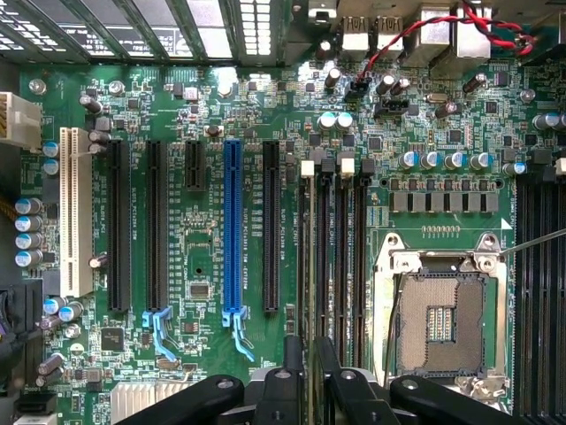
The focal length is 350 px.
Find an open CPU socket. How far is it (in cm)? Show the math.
Position in the image: (439, 324)
Endpoints: (373, 308), (506, 308)
Apparent span = 506 - 373 = 133 px
Actual span ~ 7.7 cm
Distance from the camera = focal length * actual span / apparent span = 350 * 7.7 / 133 = 20.3 cm
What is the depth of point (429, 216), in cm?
19.6
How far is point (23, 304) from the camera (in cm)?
17.4
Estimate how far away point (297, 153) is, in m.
0.193
